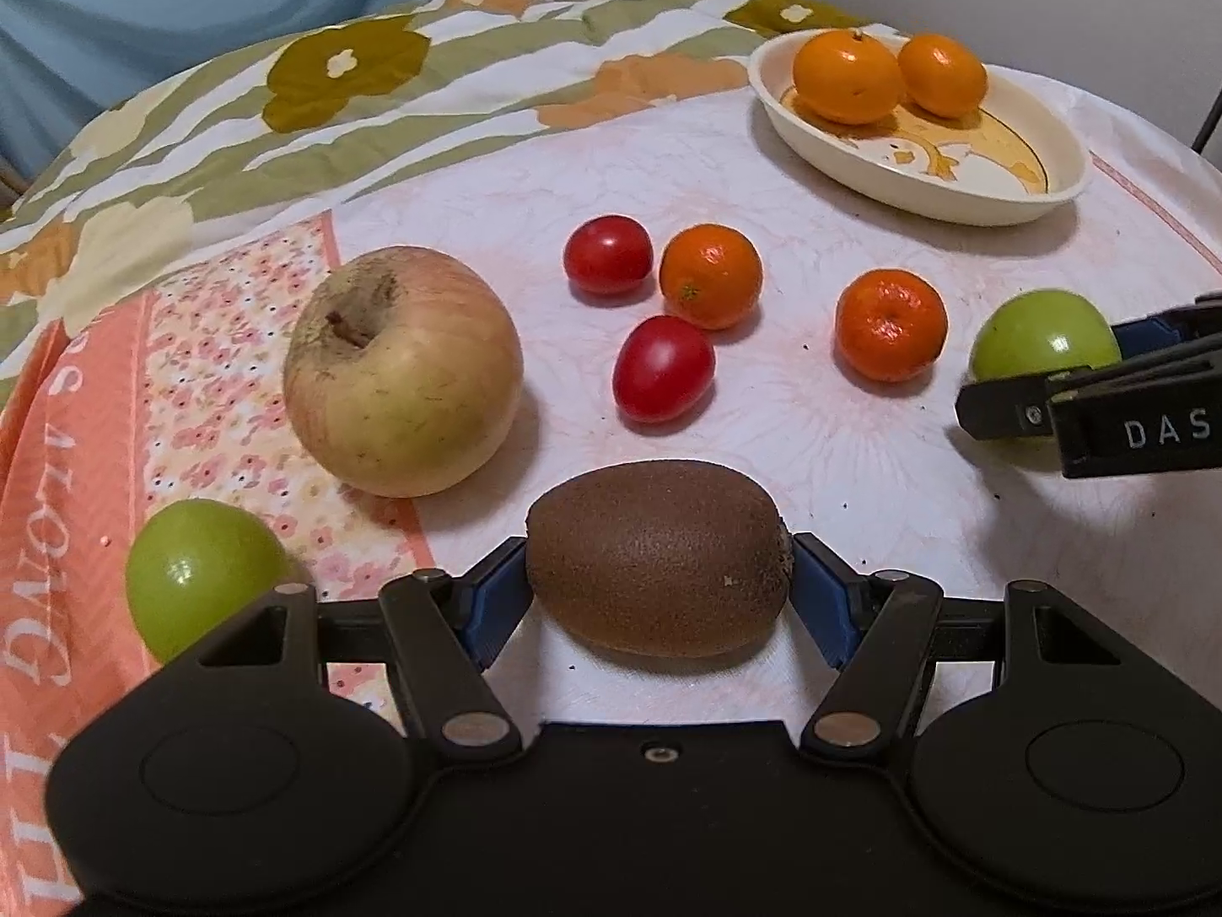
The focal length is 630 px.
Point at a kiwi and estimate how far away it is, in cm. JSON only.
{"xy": [661, 557], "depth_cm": 12.9}
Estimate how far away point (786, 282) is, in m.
0.244
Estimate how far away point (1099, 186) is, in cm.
31.4
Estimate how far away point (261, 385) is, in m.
0.211
